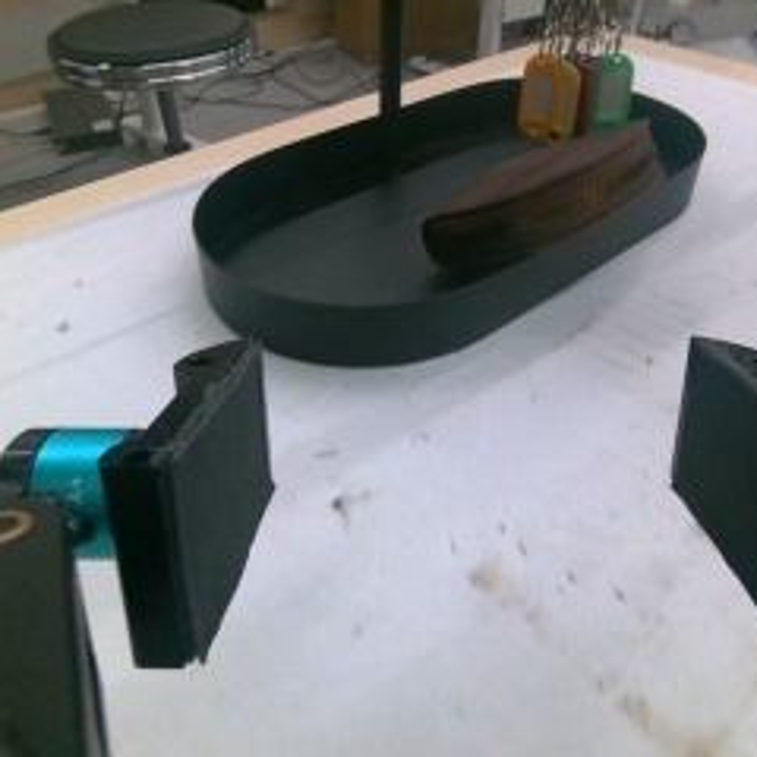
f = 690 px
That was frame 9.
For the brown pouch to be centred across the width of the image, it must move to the left.
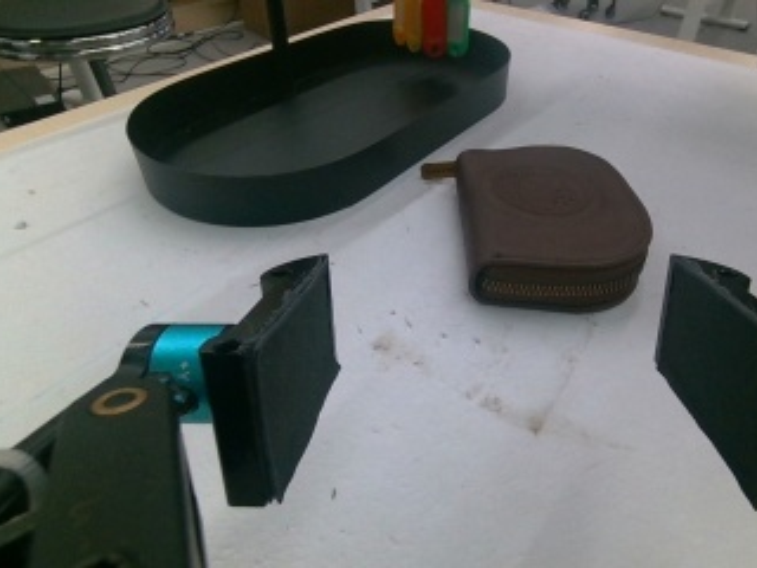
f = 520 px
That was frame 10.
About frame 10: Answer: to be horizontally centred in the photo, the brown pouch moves left.
